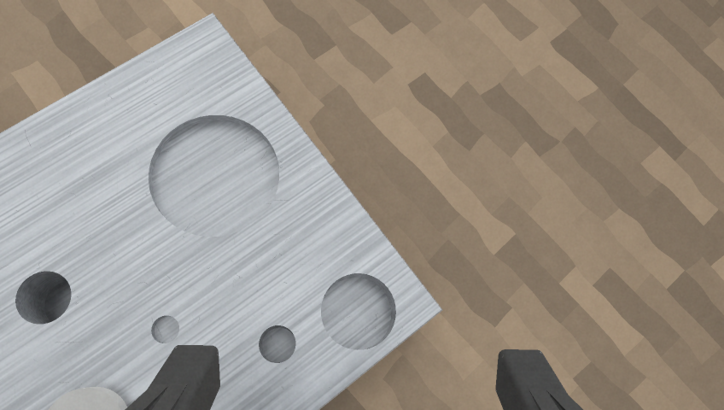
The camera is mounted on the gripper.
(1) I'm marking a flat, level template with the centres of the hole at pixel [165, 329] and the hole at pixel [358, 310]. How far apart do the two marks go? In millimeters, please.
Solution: 72 mm
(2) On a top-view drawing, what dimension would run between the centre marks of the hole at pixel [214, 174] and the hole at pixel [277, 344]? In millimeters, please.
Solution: 71 mm
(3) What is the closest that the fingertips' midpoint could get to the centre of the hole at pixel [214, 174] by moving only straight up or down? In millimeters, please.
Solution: 88 mm
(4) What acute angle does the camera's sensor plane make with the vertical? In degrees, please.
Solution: 74°
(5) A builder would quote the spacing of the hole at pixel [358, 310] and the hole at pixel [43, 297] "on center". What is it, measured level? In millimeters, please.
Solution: 116 mm
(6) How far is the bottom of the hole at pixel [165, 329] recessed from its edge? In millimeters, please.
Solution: 4 mm
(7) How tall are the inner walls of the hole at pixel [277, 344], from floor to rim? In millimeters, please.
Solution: 16 mm
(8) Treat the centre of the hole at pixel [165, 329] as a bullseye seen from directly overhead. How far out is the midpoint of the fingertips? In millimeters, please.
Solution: 64 mm
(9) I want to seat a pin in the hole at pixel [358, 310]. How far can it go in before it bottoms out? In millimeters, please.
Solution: 12 mm
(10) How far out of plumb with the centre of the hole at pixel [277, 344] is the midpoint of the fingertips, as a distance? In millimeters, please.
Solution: 23 mm
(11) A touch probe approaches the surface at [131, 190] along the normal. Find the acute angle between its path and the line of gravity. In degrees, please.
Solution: 0°
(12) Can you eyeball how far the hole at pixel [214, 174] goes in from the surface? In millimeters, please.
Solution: 6 mm
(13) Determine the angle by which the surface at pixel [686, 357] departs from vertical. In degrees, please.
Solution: 90°
